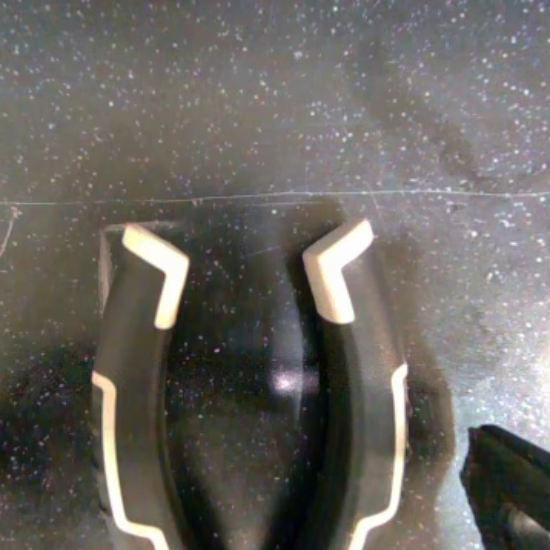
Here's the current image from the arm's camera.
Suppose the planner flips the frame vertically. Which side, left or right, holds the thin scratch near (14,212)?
Left
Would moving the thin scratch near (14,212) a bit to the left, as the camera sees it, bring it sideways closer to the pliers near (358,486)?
No
